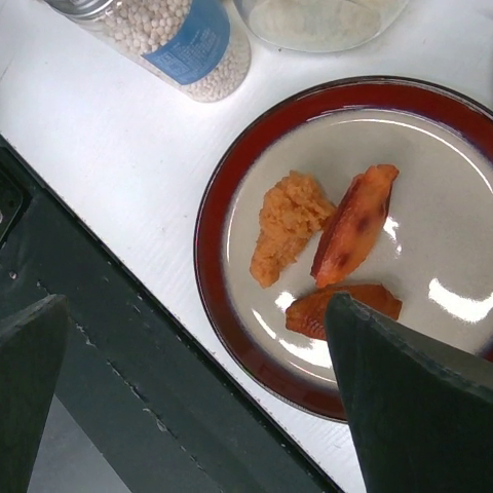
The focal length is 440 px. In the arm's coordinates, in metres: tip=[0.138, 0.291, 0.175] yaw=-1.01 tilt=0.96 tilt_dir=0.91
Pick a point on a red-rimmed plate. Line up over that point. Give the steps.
Red-rimmed plate: pixel (473, 237)
Where the gripper would land: (302, 276)
Offset right in the picture ≈ 0.095 m
Offset up in the picture ≈ 0.024 m
Picture right, in the arm's axes = (cos(yaw), sin(yaw)) = (cos(-1.01), sin(-1.01)) = (0.532, -0.847)
Picture up, in the arm's axes = (-sin(yaw), cos(yaw)) = (0.847, 0.532)
Move = offset right · picture right + offset up · picture up = 0.095 · (0.532, -0.847) + 0.024 · (0.847, 0.532) = (0.071, -0.068) m
Target = tip + move = (0.138, 0.291) + (0.071, -0.068) = (0.209, 0.223) m
Length of the move = √(0.071² + (-0.068)²) = 0.098 m
Lined up already (within 0.02 m)? 0.098 ≥ 0.02, so no
